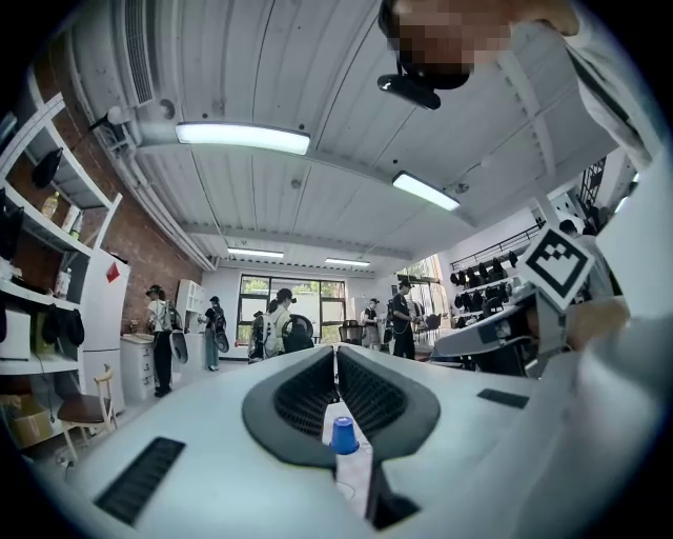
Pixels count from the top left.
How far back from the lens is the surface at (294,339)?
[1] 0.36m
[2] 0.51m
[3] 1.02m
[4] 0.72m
3

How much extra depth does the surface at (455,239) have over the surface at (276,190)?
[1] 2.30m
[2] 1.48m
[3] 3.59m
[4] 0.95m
2

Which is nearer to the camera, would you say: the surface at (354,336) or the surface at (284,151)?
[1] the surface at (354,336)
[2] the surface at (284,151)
2

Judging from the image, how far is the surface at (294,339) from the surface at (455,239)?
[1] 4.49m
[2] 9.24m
1

